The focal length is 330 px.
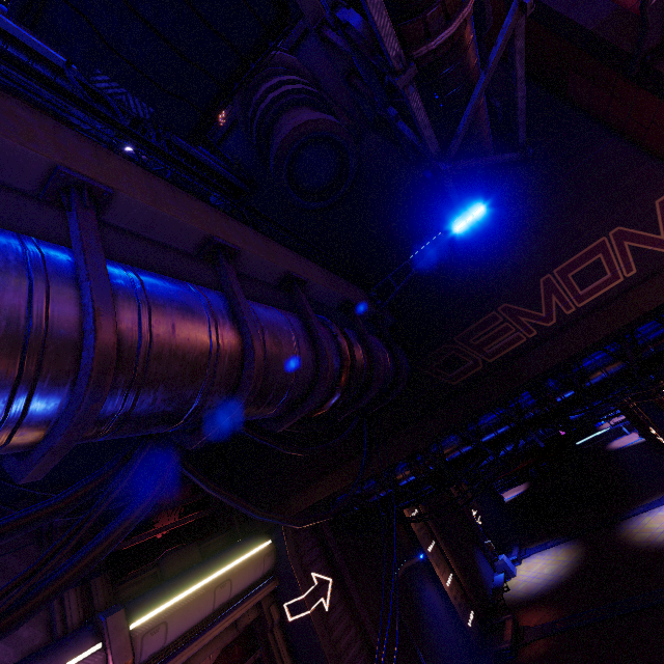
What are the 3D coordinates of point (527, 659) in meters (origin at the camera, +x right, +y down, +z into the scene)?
(8.16, 13.66, 13.85)

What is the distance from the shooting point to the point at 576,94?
307 inches

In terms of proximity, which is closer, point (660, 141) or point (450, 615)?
point (660, 141)

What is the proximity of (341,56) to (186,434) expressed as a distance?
1013 centimetres

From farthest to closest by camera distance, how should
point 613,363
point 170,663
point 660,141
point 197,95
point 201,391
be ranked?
1. point 613,363
2. point 197,95
3. point 170,663
4. point 660,141
5. point 201,391

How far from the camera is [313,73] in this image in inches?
541

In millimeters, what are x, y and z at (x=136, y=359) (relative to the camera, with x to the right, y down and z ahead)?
(-1596, 224, 2709)

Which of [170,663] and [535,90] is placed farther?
[535,90]

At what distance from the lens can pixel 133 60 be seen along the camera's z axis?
24.5 feet

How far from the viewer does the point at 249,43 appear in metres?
8.17

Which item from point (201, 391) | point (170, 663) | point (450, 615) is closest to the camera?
point (201, 391)

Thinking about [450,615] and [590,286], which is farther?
[450,615]

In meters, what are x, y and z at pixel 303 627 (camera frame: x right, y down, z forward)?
(-0.85, 8.79, 9.89)

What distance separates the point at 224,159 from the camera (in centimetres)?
1471

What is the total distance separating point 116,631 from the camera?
6707 mm

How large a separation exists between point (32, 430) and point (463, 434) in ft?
39.0

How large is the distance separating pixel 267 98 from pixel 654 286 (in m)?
11.2

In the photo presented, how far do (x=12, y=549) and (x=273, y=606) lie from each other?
7.01 metres

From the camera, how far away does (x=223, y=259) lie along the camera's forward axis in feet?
13.1

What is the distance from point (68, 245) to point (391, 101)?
8214 millimetres

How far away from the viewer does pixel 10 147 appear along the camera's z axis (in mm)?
2416

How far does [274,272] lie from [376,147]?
27.8 feet

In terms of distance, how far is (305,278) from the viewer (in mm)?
5527
